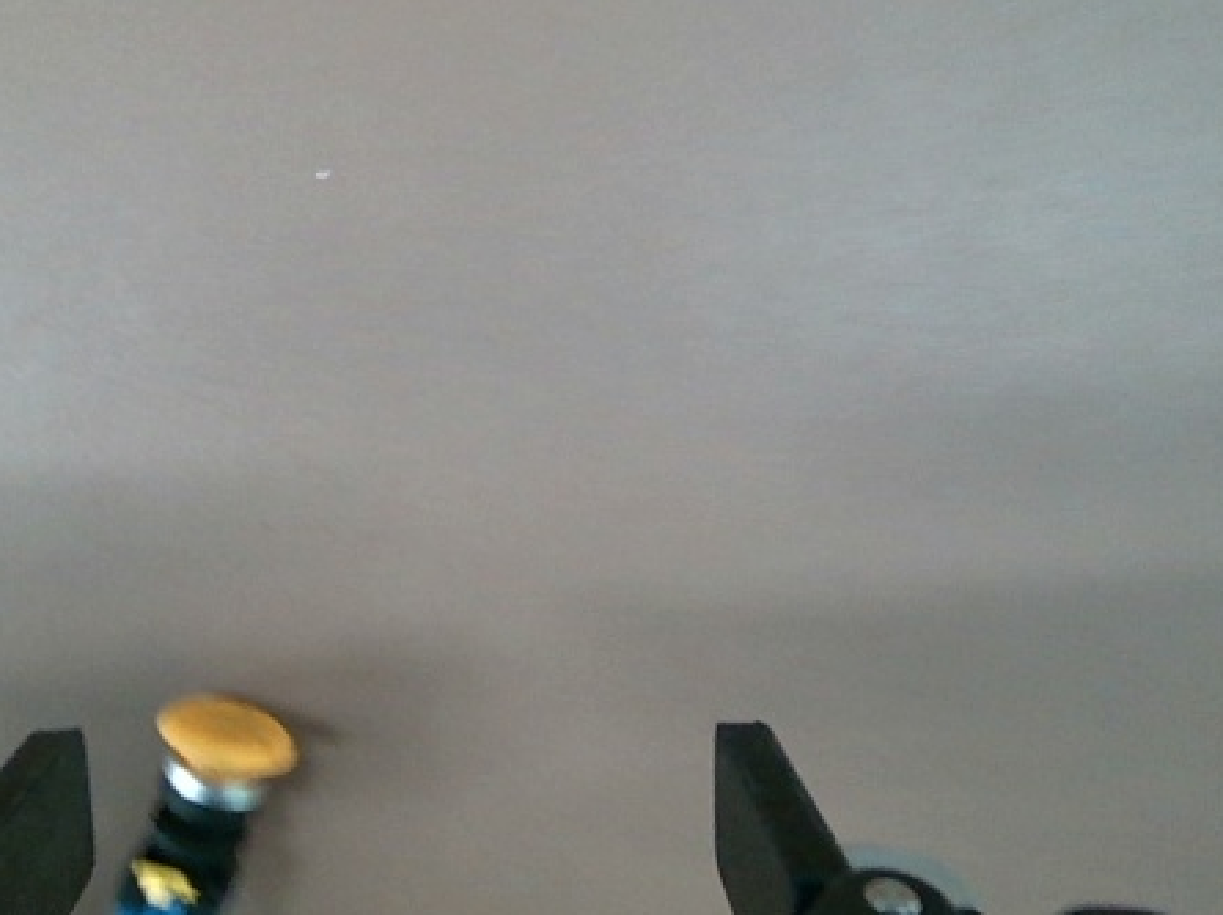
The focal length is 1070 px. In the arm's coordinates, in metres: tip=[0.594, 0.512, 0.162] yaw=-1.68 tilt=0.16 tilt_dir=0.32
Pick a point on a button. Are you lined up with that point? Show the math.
Button: at (196, 842)
Where the gripper would land: (469, 566)
Offset right in the image ≈ -0.079 m
Offset up in the image ≈ -0.076 m
Image right, in the arm's axes = (cos(yaw), sin(yaw)) = (cos(-1.68), sin(-1.68)) = (-0.109, -0.994)
Image up, in the arm's axes = (-sin(yaw), cos(yaw)) = (0.994, -0.109)
Move = offset right × image right + offset up × image up = -0.079 × (-0.109, -0.994) + (-0.076) × (0.994, -0.109) = (-0.067, 0.087) m
Target = tip + move = (0.594, 0.512) + (-0.067, 0.087) = (0.527, 0.599) m
Length of the move = √((-0.067)² + 0.087²) = 0.110 m
Lined up (within 0.02 m)? 0.110 ≥ 0.02, so no
